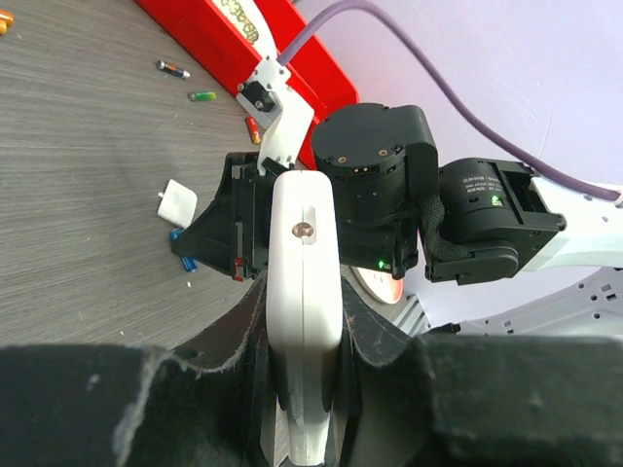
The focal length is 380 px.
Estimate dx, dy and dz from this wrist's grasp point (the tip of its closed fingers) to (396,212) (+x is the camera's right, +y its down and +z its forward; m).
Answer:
(0.057, -0.033, 0.093)

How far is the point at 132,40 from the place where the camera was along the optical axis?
0.432 m

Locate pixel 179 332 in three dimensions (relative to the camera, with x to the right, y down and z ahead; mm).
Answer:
(-114, 83, 327)

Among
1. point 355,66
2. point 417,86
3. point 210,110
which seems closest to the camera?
point 210,110

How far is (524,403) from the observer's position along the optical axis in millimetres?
31

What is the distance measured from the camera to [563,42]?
2.140 feet

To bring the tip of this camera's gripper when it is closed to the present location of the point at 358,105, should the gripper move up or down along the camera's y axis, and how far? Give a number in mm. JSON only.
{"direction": "up", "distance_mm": 95}

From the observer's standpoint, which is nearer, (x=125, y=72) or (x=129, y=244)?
(x=129, y=244)

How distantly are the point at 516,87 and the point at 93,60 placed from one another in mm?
681

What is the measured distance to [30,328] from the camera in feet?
0.787

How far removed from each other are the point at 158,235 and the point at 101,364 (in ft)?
1.117

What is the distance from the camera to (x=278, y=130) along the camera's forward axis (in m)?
0.280

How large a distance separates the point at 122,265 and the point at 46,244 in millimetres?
56

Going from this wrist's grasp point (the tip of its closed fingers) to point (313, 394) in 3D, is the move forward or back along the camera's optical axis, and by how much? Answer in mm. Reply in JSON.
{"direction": "back", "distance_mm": 50}

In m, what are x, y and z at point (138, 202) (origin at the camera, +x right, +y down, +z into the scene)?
(-0.159, -0.030, 0.348)

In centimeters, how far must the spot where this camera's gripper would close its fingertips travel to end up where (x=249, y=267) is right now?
15.4

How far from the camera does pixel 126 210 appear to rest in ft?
1.092

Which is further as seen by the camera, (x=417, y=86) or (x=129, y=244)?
(x=417, y=86)

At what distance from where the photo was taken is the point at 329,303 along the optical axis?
0.289 feet

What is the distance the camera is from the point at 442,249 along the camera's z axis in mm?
246

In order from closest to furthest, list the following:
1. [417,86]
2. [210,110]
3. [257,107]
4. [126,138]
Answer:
1. [257,107]
2. [126,138]
3. [210,110]
4. [417,86]

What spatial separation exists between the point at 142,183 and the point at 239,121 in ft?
0.747

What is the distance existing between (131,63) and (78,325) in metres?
0.296

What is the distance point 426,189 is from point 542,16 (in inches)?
25.59

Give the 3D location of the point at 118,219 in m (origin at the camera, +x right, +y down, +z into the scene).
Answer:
(-0.165, -0.014, 0.323)

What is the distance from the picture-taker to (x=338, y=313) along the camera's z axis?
0.089 m
